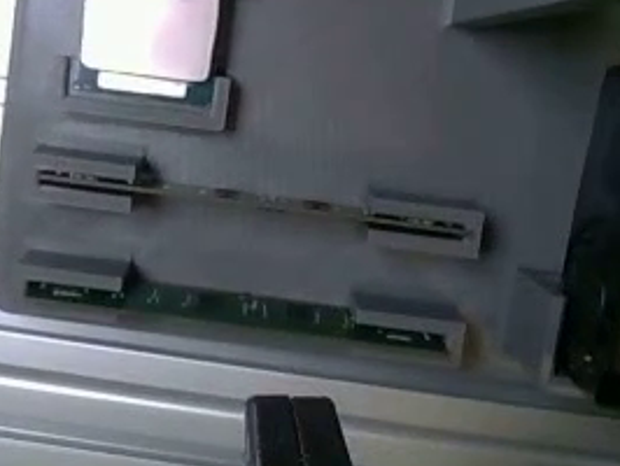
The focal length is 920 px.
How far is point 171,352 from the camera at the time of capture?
32.7cm

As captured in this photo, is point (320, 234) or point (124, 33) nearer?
point (124, 33)

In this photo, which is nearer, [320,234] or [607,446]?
[320,234]

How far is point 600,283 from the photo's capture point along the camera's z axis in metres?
0.266

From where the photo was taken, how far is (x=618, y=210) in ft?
0.849

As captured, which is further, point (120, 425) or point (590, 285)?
point (120, 425)

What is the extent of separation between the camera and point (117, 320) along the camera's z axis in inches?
12.38

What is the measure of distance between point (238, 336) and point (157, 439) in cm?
5.0

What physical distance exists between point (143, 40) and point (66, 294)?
85 mm

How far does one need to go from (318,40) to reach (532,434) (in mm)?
160

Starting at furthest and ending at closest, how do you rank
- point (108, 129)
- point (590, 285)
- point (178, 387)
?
point (178, 387) → point (108, 129) → point (590, 285)

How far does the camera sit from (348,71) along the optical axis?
30.6 centimetres

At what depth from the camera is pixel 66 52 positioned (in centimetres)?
29.7

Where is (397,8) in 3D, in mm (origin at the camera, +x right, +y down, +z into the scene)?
(29, -75, 304)

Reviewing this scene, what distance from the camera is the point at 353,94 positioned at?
1.008 ft

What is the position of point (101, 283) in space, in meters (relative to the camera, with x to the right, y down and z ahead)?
(-0.067, 0.016, 0.289)

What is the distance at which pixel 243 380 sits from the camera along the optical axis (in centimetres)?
32.9

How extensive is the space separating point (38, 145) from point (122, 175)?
0.038m

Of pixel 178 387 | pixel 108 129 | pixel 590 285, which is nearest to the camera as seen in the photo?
pixel 590 285

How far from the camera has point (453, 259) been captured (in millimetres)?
318

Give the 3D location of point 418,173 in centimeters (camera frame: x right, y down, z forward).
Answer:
(3.6, -2.0, 31.3)

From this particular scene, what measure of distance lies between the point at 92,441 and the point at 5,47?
0.145 meters

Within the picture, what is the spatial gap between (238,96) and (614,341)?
137 millimetres
